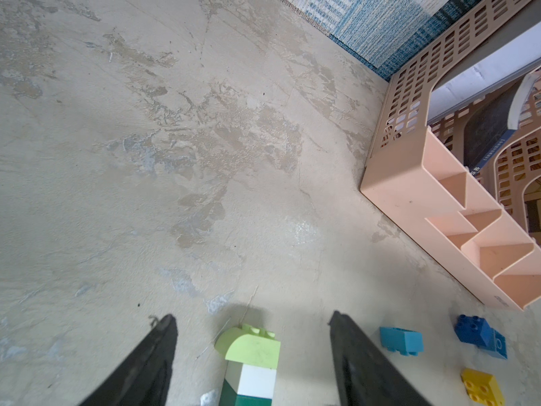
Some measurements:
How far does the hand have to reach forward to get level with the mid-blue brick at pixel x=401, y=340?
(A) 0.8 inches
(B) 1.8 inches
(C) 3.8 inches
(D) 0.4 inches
C
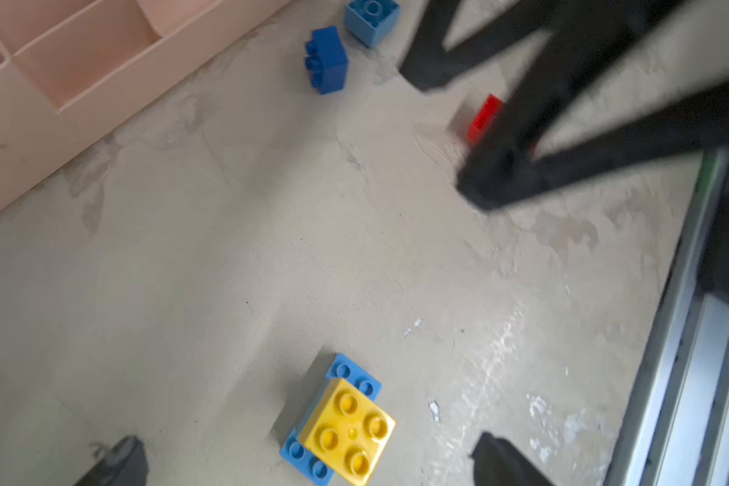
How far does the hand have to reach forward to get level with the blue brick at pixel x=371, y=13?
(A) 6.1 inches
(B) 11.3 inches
B
